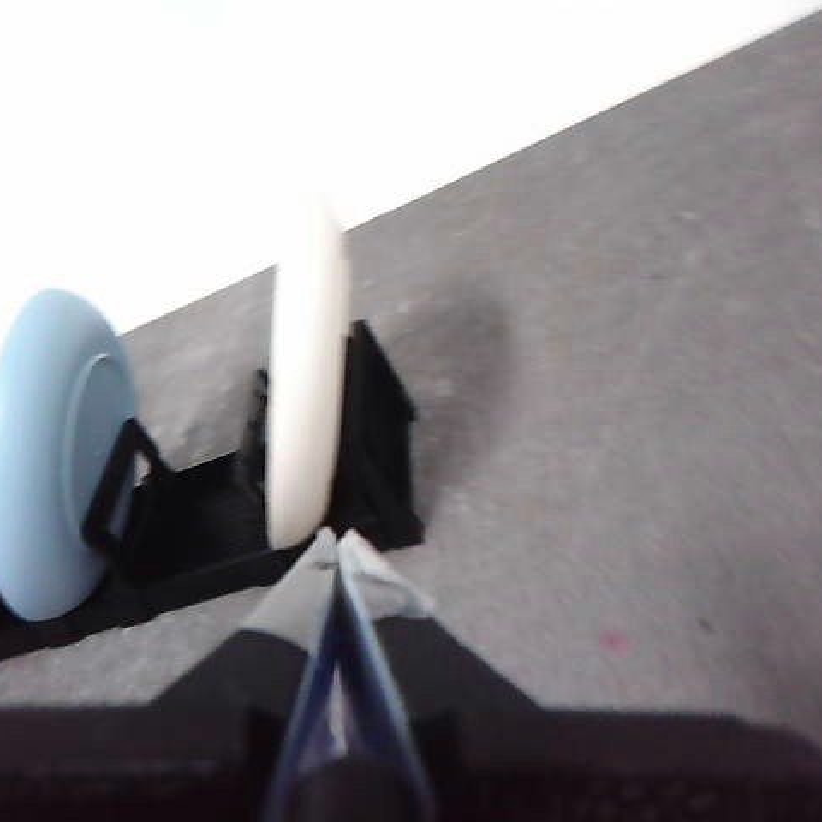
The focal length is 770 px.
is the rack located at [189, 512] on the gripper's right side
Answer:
No.
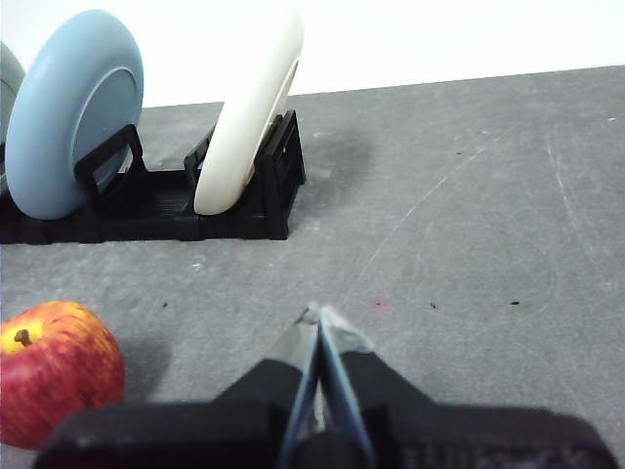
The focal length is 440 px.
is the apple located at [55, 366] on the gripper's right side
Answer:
No.
